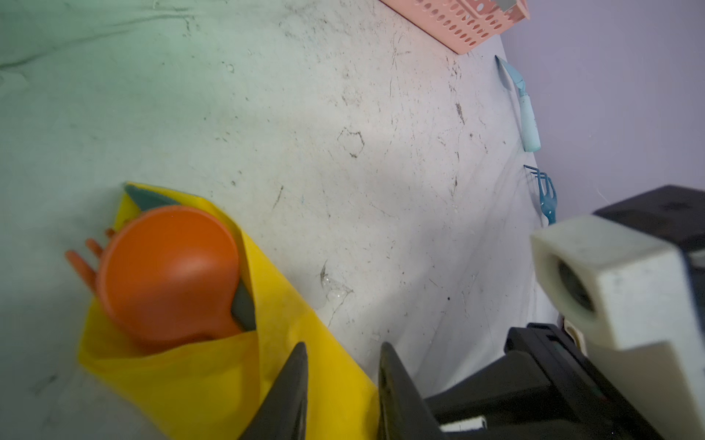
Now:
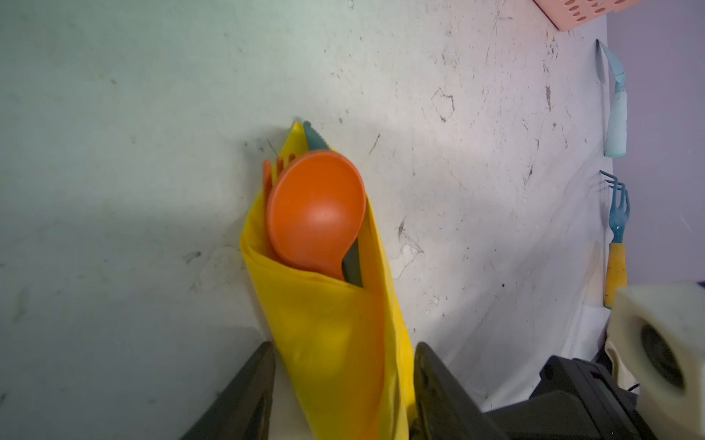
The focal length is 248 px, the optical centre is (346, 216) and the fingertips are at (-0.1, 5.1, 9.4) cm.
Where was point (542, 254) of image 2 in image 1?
[484, 256]
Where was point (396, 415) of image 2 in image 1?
out of view
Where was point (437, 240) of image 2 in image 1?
[367, 274]
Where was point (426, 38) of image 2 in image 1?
[322, 85]
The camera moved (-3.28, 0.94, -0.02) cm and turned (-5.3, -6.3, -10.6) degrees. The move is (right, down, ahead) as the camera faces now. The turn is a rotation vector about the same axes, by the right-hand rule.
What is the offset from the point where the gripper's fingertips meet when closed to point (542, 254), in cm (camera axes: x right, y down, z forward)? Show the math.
In image 1: (484, 256)
Lens distortion: small
Without the rotation = (484, 256) rotated by (5.3, 6.3, 10.6) degrees = (511, 263)
Disparity in x = 511 - 542 = -31 px
Pixels from centre = 511 - 346 = 165 px
Depth = (focal length * move right - pixels from centre * move ahead) / disparity = (248 * (-3.28) - 165 * (-0.02)) / (-31) = (-813.44 - (-3.3)) / (-31) = -810.14 / (-31) = 26.1 cm
Right of the camera: about 20.8 cm
Down from the camera: about 3.7 cm
From the fingertips = (right, down, depth) - fingertips = (20.8, 3.7, 26.1) - (-0.1, 5.1, 9.4) = (20.9, -1.4, 16.7) cm
Between the fingers? no
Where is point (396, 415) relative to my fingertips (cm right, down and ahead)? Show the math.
In image 1: out of view, so can't triangulate
Estimated depth: about 8.9 cm
Right of the camera: about 1.8 cm
Down from the camera: about 6.7 cm
From the fingertips = (right, down, depth) - fingertips = (1.8, 6.7, 8.9) - (-0.1, 5.1, 9.4) = (1.9, 1.6, -0.5) cm
Between the fingers? maybe
